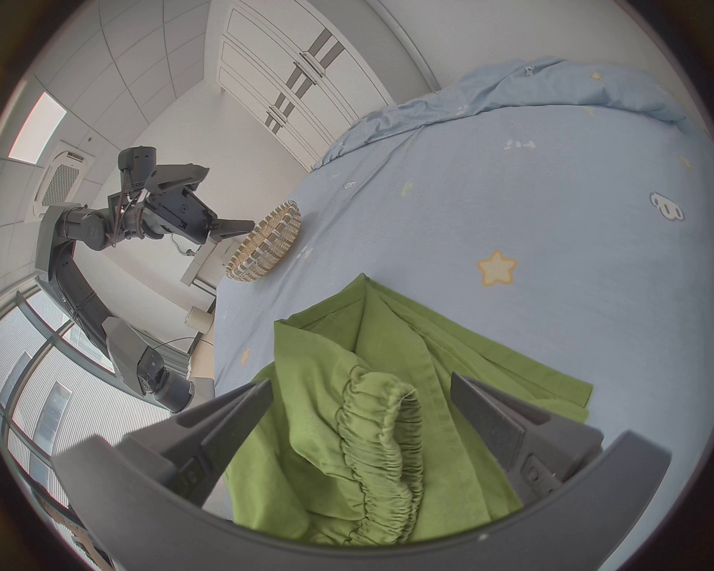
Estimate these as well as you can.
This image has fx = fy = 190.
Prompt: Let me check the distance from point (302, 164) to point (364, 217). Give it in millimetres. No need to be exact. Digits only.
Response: 2347

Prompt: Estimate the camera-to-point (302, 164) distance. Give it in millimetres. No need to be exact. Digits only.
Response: 2103

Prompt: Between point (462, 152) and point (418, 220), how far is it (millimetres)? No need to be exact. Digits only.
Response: 181

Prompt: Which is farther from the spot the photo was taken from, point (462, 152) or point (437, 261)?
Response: point (462, 152)

